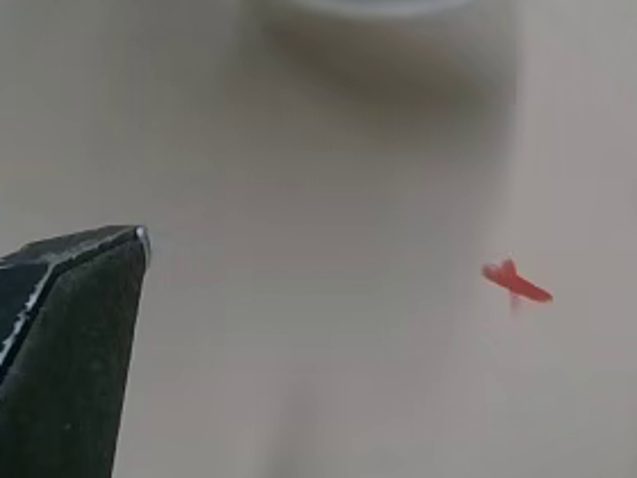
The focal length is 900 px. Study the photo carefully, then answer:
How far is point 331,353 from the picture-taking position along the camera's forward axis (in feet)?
0.59

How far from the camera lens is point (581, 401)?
0.571ft

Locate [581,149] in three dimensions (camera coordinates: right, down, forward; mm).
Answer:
(62, -21, 210)

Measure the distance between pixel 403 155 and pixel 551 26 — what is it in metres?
0.06

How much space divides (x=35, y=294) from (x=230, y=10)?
17.2cm

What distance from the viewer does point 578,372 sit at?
17.8 centimetres

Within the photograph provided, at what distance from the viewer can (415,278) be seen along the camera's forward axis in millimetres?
191

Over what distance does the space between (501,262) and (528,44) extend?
6.7 cm

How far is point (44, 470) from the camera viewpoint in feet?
0.23

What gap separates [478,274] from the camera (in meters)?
0.19

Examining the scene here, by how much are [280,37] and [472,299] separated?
0.09 m

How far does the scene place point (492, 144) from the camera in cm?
21.1

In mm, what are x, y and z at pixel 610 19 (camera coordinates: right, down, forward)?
(78, -58, 232)

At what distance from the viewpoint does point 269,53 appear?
226 millimetres

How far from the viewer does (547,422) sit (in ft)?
0.56

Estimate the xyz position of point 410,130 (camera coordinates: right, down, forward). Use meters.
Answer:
(0.022, -0.026, 0.213)
